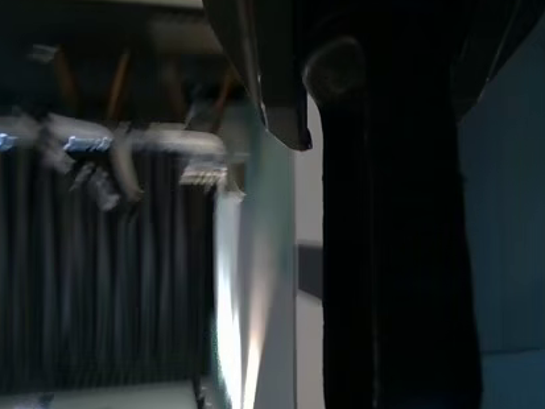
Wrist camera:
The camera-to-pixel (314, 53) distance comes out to 2.7 inches.
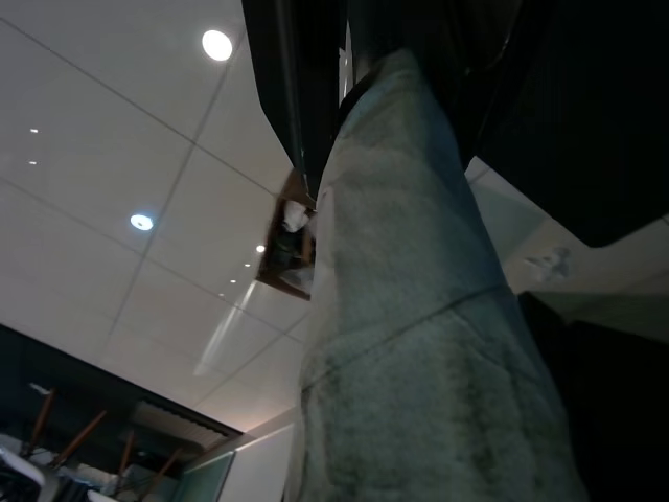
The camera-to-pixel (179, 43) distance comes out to 32.9 inches.
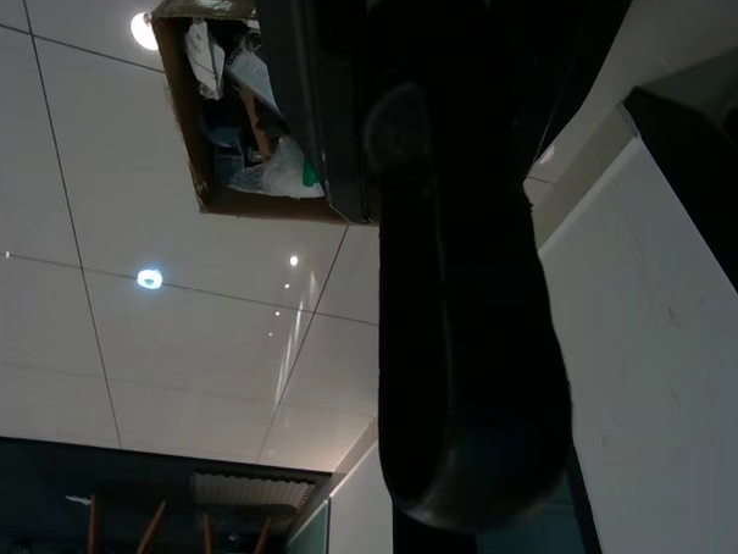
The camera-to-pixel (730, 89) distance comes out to 31.5 inches.
